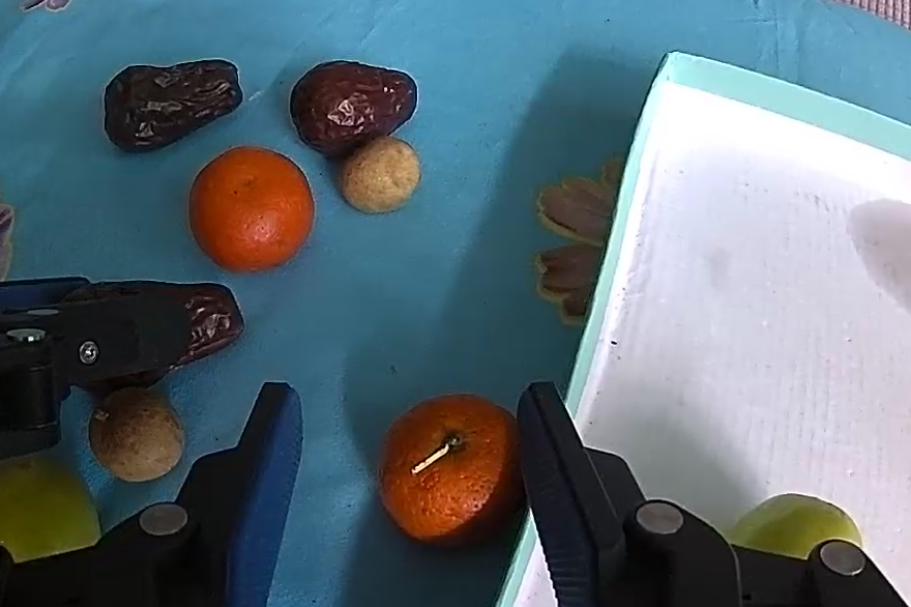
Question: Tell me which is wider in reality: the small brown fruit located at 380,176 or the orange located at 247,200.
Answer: The orange.

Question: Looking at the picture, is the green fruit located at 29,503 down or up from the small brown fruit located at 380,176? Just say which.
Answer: Down.

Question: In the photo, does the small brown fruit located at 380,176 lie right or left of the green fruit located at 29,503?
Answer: Right.

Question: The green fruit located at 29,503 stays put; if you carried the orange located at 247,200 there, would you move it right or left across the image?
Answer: Left.

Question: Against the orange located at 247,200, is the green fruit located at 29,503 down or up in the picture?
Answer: Down.

